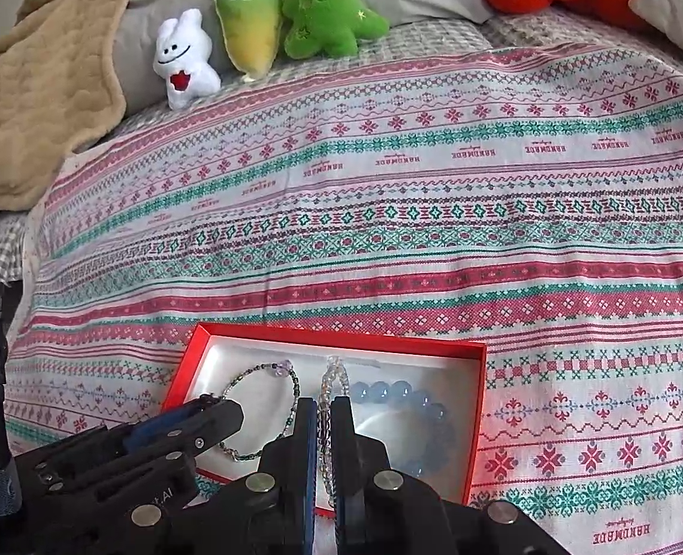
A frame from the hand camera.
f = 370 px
> How much is the distance from the point at (430, 216) to the point at (461, 326)?
[1] 0.41 m
[2] 0.26 m
[3] 0.16 m
[4] 0.10 m
[4]
> What distance is the point at (192, 519) from the camera at?
[1] 0.06 m
[2] 0.03 m
[1]
> Guess how far the point at (304, 153) is from the lens.
[1] 0.65 m
[2] 0.38 m
[2]
> What's the depth to the point at (430, 216)?
[1] 0.18 m
[2] 0.30 m
[3] 0.11 m
[2]
> Judging from the image, how far is the point at (443, 276) from the point at (192, 519)?
[1] 0.35 m
[2] 0.23 m
[2]
